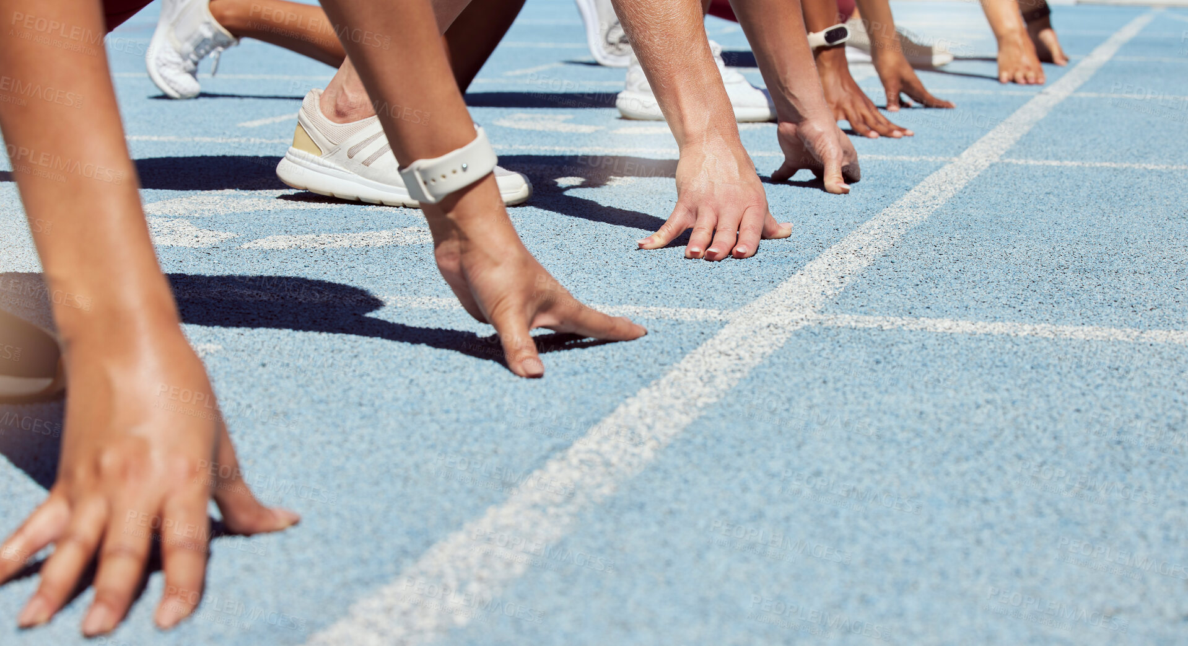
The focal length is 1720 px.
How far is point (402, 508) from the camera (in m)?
1.025
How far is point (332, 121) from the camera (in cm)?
174.5
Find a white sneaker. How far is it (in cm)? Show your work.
Pixel: (360, 161)
Endpoints: (289, 146), (526, 199)
Size in the image = √((526 − 289)² + (199 − 146)²) = 243 px
True size ≈ 24.7 cm
Depth = focal length × true size ÷ size in the image = 1720 × 24.7 ÷ 243 = 174.8 cm
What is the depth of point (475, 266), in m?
1.157
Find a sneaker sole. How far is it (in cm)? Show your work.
Pixel: (355, 185)
Endpoints: (277, 173), (524, 201)
Size in the image = √((524 − 277)² + (201 − 173)²) = 249 px
True size ≈ 25.3 cm
Depth = focal length × true size ÷ size in the image = 1720 × 25.3 ÷ 249 = 174.8 cm
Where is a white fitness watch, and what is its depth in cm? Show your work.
Pixel: (449, 170)
Endpoints: (409, 190), (494, 150)
Size in the image = √((494 − 409)² + (190 − 150)²) = 94 px
True size ≈ 6.2 cm
Depth = focal length × true size ÷ size in the image = 1720 × 6.2 ÷ 94 = 113.4 cm
